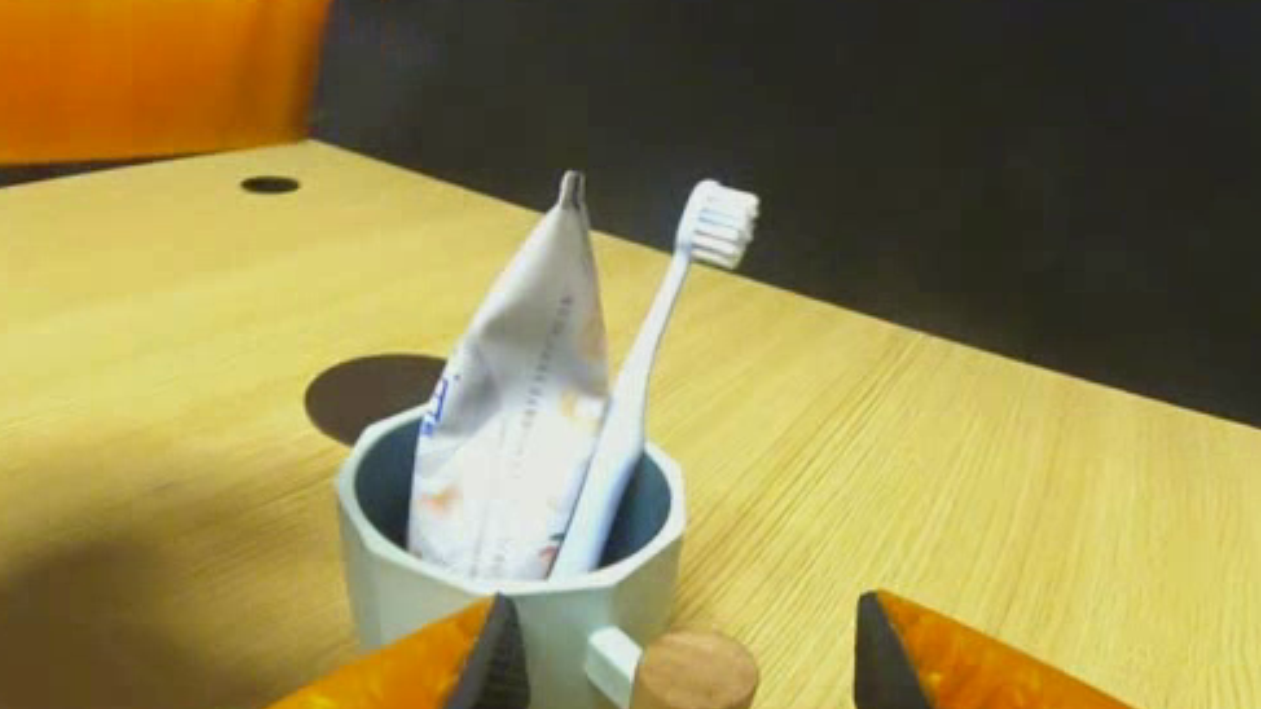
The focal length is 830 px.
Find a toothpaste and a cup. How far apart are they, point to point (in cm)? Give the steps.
Toothpaste: pixel (503, 433), depth: about 16.2 cm
Cup: pixel (596, 614), depth: about 14.4 cm
Gap across the image: about 4.2 cm
Depth gap = 16.2 - 14.4 = 1.8 cm
Straight-line distance = sqrt(gap across the image^2 + depth gap^2) = sqrt(4.2^2 + 1.8^2) = 4.6 cm
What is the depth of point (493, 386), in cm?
16.1
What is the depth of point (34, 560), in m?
0.197
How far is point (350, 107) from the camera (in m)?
0.723
